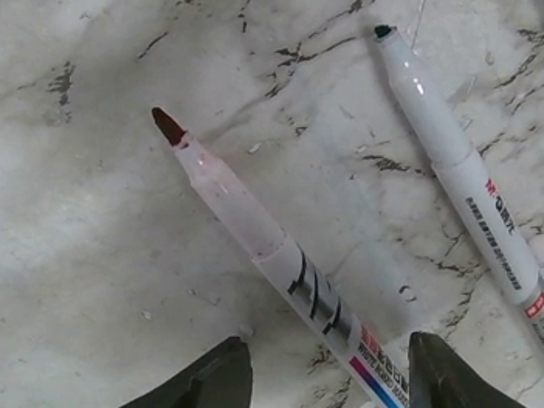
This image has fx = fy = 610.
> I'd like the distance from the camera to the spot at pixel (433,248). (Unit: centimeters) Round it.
I'd estimate 14 centimeters.
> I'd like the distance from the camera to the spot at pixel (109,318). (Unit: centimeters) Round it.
I'd estimate 14 centimeters.
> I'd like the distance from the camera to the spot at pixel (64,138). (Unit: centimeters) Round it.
I'd estimate 12 centimeters.
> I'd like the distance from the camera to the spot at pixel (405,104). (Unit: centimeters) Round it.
I'd estimate 12 centimeters.
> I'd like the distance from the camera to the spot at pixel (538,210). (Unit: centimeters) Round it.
I'd estimate 14 centimeters.
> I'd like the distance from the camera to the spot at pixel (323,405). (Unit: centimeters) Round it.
I'd estimate 16 centimeters.
